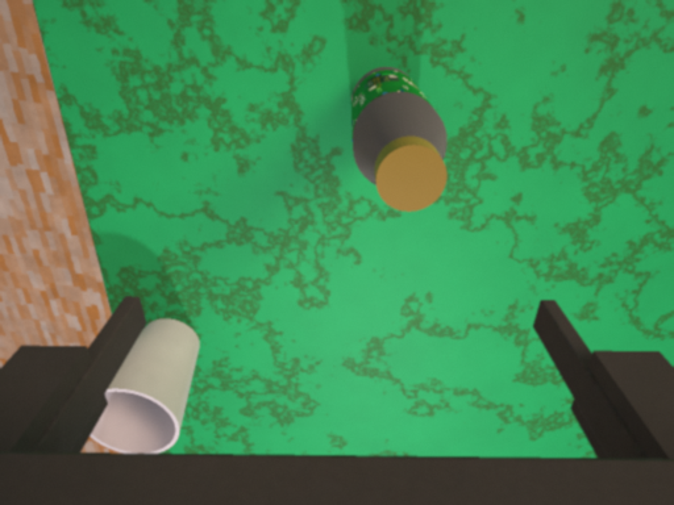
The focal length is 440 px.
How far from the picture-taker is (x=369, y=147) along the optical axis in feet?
0.688

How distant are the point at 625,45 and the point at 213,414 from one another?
508 millimetres

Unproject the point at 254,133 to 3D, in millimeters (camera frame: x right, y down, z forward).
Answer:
(-63, -91, 334)

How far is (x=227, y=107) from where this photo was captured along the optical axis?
0.325 metres

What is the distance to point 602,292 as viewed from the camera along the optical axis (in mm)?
402

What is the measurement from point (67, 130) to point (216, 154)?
0.113 meters

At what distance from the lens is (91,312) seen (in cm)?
140.7

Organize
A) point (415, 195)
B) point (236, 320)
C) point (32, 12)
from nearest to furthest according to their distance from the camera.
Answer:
point (415, 195) < point (236, 320) < point (32, 12)

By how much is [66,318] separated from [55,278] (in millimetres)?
160

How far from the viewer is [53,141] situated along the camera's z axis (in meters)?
1.126

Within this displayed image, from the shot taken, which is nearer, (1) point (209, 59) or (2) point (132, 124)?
(1) point (209, 59)

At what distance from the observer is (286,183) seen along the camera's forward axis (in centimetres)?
35.4

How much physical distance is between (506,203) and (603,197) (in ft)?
0.254

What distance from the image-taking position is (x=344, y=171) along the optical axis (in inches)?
13.71

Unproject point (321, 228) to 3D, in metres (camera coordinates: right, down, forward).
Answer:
(-0.013, -0.021, 0.374)

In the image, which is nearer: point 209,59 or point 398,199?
point 398,199

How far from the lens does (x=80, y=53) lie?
30.8 centimetres
